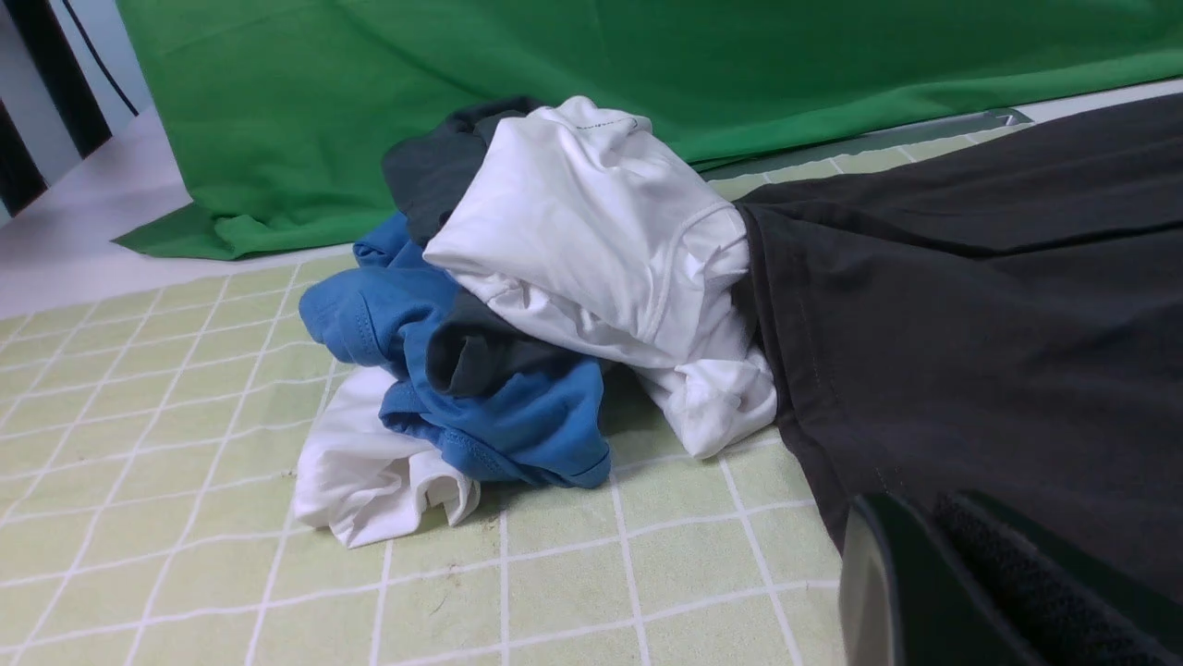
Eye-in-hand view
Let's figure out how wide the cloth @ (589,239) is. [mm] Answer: 158 millimeters or so.
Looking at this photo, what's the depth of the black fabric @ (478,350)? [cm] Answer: I'd estimate 33.3 centimeters.
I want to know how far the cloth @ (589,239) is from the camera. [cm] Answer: Estimated at 36.8 centimeters.
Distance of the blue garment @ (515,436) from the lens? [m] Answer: Close to 0.336 meters.
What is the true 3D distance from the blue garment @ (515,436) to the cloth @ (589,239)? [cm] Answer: About 9.4 centimeters.
